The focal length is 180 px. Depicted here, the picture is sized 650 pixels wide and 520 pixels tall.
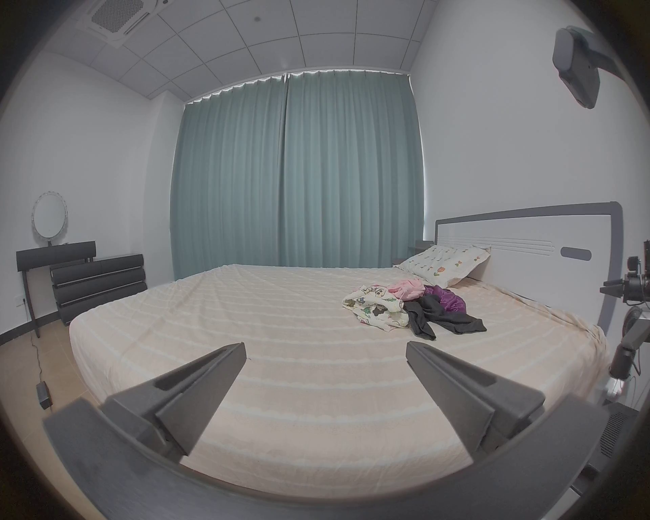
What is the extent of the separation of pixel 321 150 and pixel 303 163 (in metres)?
0.25

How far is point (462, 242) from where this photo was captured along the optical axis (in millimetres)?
1083

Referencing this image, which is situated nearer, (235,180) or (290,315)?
(290,315)

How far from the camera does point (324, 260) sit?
6.389 ft

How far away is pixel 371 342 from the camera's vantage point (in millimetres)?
446

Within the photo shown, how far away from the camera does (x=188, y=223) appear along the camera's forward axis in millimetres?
2023

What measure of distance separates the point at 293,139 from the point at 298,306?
1.93m

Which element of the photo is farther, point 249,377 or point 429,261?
point 429,261

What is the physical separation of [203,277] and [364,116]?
2.31 m

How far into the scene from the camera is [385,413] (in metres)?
0.23

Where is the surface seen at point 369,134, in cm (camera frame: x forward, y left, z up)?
(170.6, -51.3, 142.3)

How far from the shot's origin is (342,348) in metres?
0.43

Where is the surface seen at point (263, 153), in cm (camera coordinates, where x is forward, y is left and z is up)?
(181.8, 70.6, 124.6)

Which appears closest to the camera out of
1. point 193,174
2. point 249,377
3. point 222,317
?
point 249,377

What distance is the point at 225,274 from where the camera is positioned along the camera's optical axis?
1.23 meters

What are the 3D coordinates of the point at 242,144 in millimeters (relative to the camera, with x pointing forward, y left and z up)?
(1816, 1005, 1426)

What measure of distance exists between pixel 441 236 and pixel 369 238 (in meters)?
0.74

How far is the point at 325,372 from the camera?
13.35 inches

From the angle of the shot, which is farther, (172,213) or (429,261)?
(172,213)

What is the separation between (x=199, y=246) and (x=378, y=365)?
251.5cm

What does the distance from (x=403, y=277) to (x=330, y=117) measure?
1.92 meters

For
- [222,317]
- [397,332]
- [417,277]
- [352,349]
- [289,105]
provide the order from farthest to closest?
[289,105] → [417,277] → [222,317] → [397,332] → [352,349]

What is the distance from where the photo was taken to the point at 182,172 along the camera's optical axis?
1.92 metres
